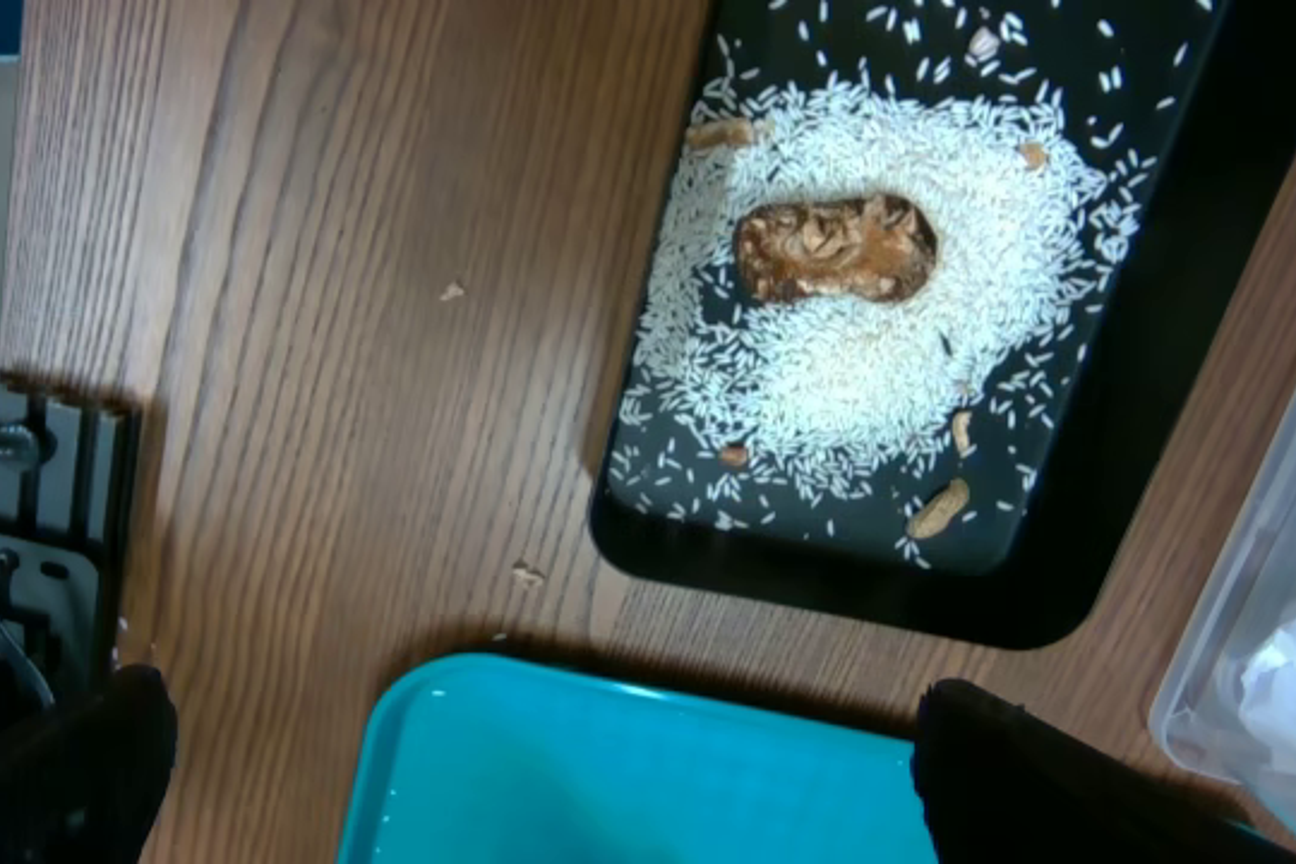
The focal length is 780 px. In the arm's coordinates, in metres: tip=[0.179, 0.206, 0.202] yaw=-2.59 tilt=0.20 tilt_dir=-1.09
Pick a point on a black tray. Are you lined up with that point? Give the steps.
Black tray: pixel (1011, 596)
Spot straight below the gripper: (538, 381)
Gap right in the image ≈ 0.188 m
Gap up in the image ≈ -0.082 m
Image right, in the arm's axes = (cos(yaw), sin(yaw)) = (cos(-2.59), sin(-2.59)) = (-0.852, -0.524)
Image up, in the arm's axes = (-sin(yaw), cos(yaw)) = (0.524, -0.852)
Move = gap right × image right + gap up × image up = 0.188 × (-0.852, -0.524) + (-0.082) × (0.524, -0.852) = (-0.203, -0.029) m
Target = tip + move = (0.179, 0.206) + (-0.203, -0.029) = (-0.024, 0.177) m
Length of the move = √((-0.203)² + (-0.029)²) = 0.205 m
Lined up (within 0.02 m)? 0.205 ≥ 0.02, so no
